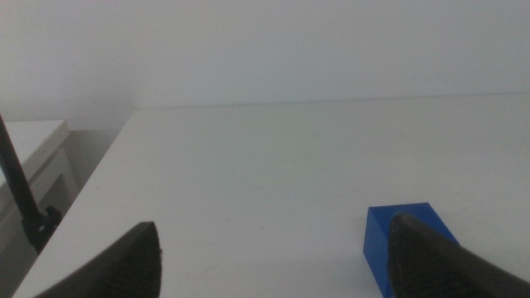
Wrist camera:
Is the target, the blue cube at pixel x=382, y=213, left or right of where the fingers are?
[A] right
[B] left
A
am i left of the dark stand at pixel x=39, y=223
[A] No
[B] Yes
A
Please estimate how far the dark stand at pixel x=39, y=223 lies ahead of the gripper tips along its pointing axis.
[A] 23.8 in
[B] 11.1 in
B
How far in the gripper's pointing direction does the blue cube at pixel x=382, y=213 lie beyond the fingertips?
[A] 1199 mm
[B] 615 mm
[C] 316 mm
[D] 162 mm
D
